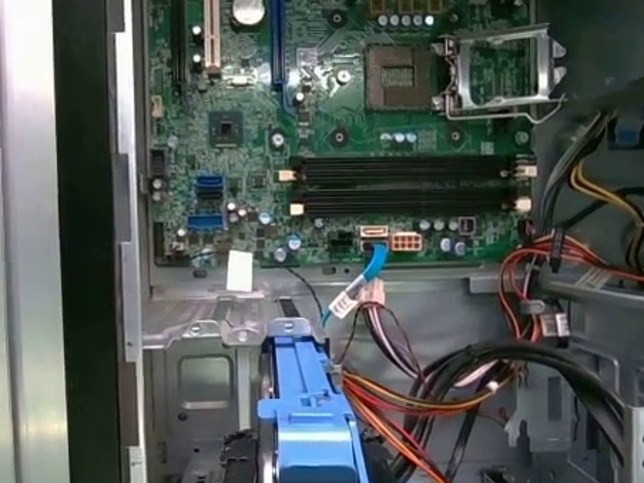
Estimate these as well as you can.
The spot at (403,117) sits 362 mm from the camera.
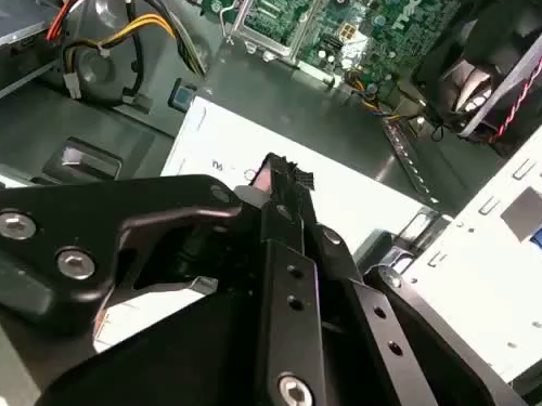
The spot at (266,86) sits 257 mm from the camera.
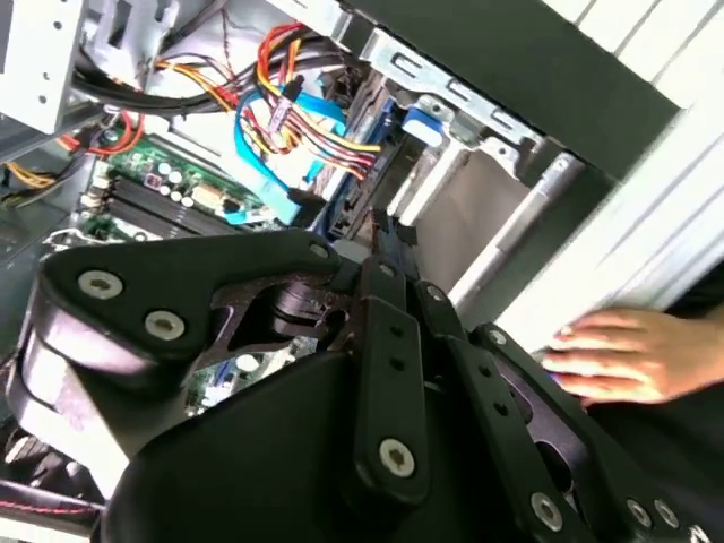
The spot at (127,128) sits 313 mm from the camera.
